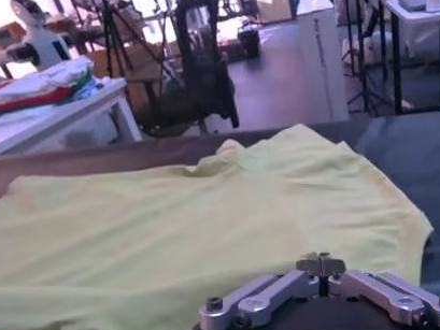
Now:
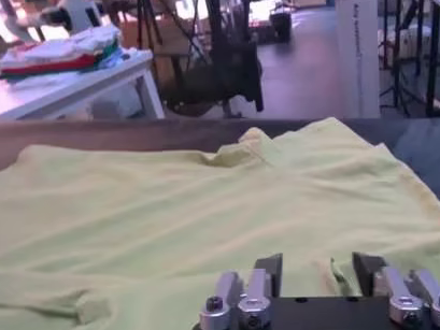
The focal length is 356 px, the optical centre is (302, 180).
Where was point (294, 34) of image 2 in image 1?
[263, 50]
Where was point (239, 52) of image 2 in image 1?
[210, 71]
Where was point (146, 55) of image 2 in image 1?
[120, 83]
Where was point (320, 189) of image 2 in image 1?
[292, 186]
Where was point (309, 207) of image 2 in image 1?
[283, 202]
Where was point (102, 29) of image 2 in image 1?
[75, 61]
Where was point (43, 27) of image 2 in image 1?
[10, 64]
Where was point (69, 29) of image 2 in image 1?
[37, 64]
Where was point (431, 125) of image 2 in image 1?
[387, 121]
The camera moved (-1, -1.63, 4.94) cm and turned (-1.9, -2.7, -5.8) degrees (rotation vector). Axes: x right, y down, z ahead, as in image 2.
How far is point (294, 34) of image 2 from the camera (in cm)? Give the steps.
Match in image 1: (263, 50)
Lens distortion: small
With the camera's turn undone = (263, 50) rotated by (1.9, 2.7, 5.8) degrees = (294, 34)
Parallax in x = 294 − 294 = 0 px, too small to triangulate
Depth by eye ≈ 498.4 cm
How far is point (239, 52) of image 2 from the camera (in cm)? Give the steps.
Match in image 1: (210, 71)
Lens distortion: small
With the camera's turn undone = (210, 71) rotated by (1.9, 2.7, 5.8) degrees = (239, 51)
Parallax in y = 51 − 52 = -1 px, too small to triangulate
Depth by eye ≈ 192.3 cm
